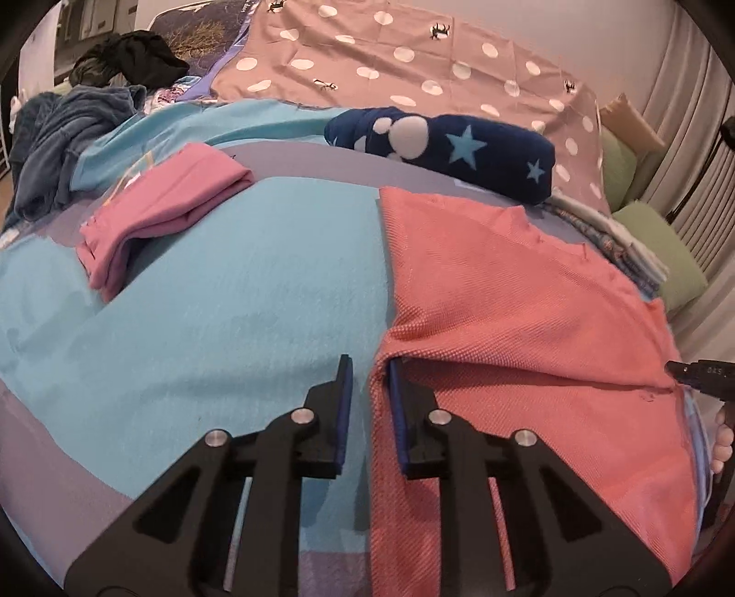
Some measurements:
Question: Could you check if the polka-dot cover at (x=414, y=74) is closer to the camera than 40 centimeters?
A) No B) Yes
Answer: A) No

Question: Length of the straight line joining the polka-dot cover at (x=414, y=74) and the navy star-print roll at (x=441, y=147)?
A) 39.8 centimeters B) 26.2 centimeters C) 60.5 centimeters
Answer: C) 60.5 centimeters

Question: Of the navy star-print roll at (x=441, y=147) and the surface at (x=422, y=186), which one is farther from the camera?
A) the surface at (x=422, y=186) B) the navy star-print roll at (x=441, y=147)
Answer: B) the navy star-print roll at (x=441, y=147)

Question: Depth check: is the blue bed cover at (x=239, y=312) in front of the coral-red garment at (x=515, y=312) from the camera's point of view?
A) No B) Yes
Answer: B) Yes

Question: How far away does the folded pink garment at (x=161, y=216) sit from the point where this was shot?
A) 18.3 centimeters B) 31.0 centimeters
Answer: A) 18.3 centimeters

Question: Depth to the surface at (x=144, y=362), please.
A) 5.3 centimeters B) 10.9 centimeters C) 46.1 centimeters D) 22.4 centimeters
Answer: B) 10.9 centimeters

